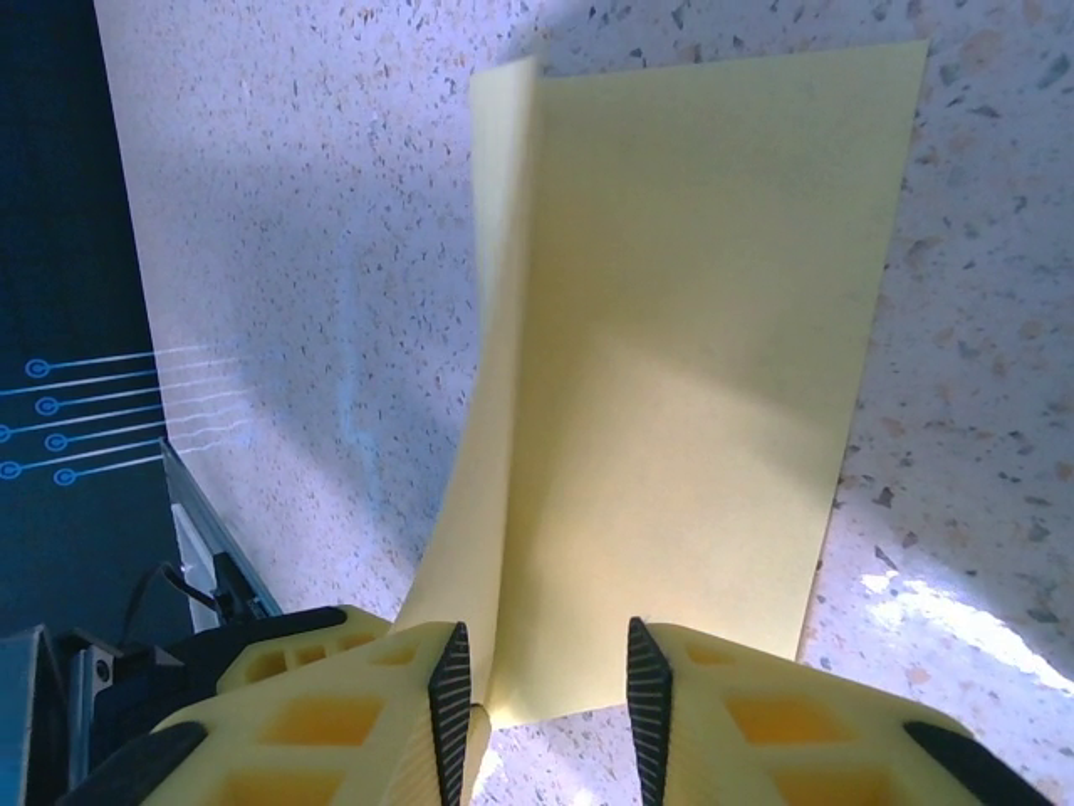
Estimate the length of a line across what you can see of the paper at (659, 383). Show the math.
True size ≈ 14.1 cm
Opposite edges: (618, 701), (700, 66)
Size in the image = √((700 − 618)² + (701 − 66)²) = 640 px
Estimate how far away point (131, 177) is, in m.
0.519
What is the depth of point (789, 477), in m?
0.114
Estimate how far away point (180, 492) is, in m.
0.634
